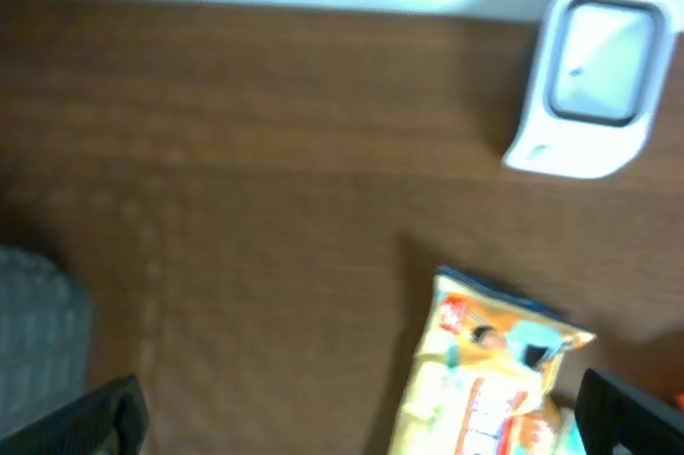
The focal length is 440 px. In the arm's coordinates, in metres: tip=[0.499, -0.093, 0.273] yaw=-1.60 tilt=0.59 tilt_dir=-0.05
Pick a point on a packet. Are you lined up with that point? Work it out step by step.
Packet: pixel (494, 346)
Where the gripper would land: (359, 325)
Error right in the image ≈ 0.100 m
Error up in the image ≈ -0.012 m
Image right, in the arm's axes = (cos(yaw), sin(yaw)) = (cos(-1.60), sin(-1.60)) = (-0.029, -1.000)
Image up, in the arm's axes = (-sin(yaw), cos(yaw)) = (1.000, -0.029)
Move = error right * image right + error up * image up = 0.100 * (-0.029, -1.000) + (-0.012) * (1.000, -0.029) = (-0.015, -0.100) m
Goal = tip + move = (0.499, -0.093) + (-0.015, -0.100) = (0.484, -0.193) m
Length of the move = sqrt((-0.015)^2 + (-0.100)^2) = 0.101 m
Lined up (within 0.02 m)? 0.101 >= 0.02, so no
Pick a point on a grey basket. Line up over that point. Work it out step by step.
Grey basket: pixel (10, 307)
Where the gripper would land: (359, 325)
Error right in the image ≈ -0.208 m
Error up in the image ≈ 0.014 m
Image right, in the arm's axes = (cos(yaw), sin(yaw)) = (cos(-1.60), sin(-1.60)) = (-0.029, -1.000)
Image up, in the arm's axes = (-sin(yaw), cos(yaw)) = (1.000, -0.029)
Move = error right * image right + error up * image up = -0.208 * (-0.029, -1.000) + 0.014 * (1.000, -0.029) = (0.020, 0.208) m
Goal = tip + move = (0.499, -0.093) + (0.020, 0.208) = (0.519, 0.115) m
Length of the move = sqrt(0.020^2 + 0.208^2) = 0.209 m
Lined up before moving (within 0.02 m)? 0.209 >= 0.02, so no
